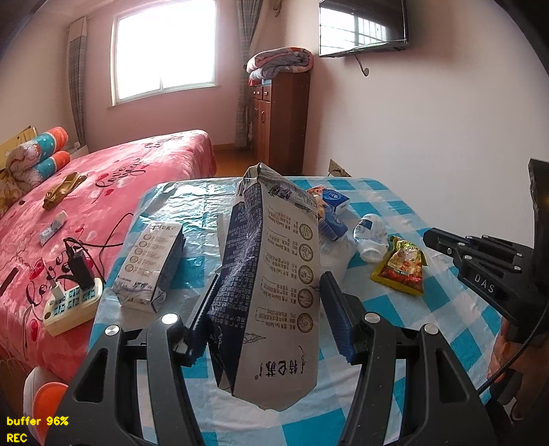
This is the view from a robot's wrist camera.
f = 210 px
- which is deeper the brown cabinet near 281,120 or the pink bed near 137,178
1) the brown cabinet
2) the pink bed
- 1) the brown cabinet
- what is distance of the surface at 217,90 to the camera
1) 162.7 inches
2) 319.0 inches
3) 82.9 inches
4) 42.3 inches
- 3) 82.9 inches
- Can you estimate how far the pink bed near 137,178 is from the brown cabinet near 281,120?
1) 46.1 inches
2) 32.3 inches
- 1) 46.1 inches
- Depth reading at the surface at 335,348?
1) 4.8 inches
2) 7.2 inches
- 2) 7.2 inches
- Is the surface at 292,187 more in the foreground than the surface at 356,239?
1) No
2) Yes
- 2) Yes
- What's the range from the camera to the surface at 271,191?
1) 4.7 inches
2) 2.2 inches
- 1) 4.7 inches
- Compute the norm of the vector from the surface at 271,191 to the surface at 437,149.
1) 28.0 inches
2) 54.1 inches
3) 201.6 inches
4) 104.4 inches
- 1) 28.0 inches
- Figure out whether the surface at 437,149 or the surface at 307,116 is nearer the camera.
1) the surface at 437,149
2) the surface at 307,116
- 1) the surface at 437,149
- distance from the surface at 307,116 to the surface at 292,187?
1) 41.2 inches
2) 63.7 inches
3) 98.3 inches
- 2) 63.7 inches
